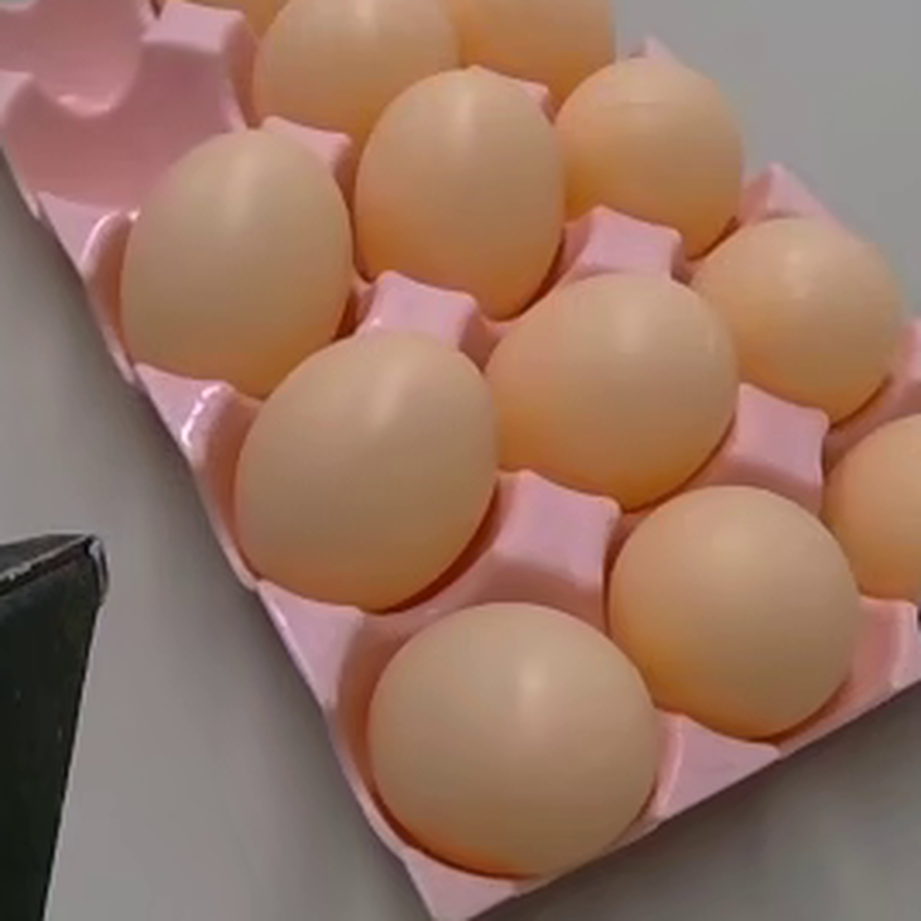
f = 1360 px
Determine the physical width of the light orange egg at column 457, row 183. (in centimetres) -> Roughly 3.8 centimetres.
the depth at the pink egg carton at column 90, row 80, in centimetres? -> The pink egg carton at column 90, row 80 sits about 29.6 centimetres away.
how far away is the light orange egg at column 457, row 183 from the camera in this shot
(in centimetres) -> 23.7 centimetres.
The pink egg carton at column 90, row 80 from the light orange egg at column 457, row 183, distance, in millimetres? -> Close to 105 millimetres.
